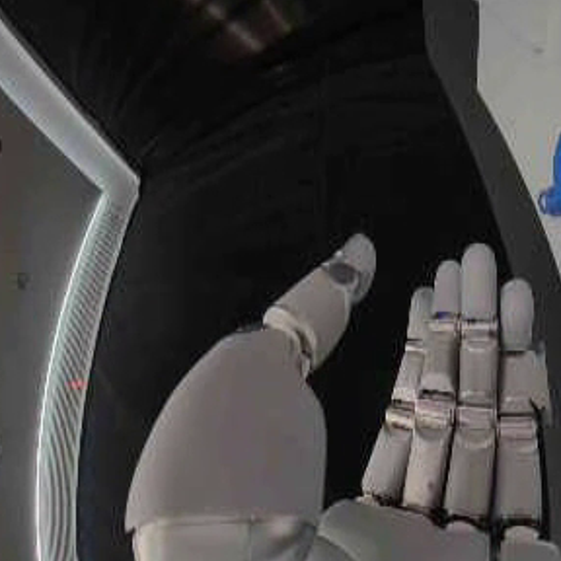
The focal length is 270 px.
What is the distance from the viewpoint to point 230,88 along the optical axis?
120.3 cm

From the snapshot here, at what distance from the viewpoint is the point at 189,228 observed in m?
1.13

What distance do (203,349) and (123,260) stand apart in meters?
0.94

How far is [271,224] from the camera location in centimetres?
86.7

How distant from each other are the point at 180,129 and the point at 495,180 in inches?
59.55

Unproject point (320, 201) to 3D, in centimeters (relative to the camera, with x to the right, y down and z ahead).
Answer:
(11.4, -19.2, 79.5)

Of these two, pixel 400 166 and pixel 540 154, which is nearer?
pixel 540 154

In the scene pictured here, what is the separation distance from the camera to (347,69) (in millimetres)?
1002

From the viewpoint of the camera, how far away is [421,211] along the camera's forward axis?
1.964 ft

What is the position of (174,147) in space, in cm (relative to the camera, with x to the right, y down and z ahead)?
(-63.8, -63.4, 149.8)

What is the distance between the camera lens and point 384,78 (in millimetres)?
865

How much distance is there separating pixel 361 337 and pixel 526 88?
1.538 ft

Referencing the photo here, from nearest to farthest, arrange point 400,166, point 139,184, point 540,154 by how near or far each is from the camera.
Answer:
point 540,154 < point 400,166 < point 139,184

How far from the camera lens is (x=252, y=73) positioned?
1.16 meters

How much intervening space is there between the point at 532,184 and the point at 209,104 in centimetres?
140.8

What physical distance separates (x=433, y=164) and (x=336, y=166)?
11.80 inches

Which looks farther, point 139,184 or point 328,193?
point 139,184

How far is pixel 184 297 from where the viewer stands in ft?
3.19

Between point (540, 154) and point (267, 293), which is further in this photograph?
point (267, 293)

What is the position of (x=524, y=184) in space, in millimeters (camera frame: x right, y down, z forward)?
(265, -107, 213)

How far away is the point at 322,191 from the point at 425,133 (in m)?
0.34

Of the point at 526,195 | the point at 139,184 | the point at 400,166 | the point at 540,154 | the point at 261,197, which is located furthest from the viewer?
the point at 139,184

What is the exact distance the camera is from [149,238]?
1325 millimetres
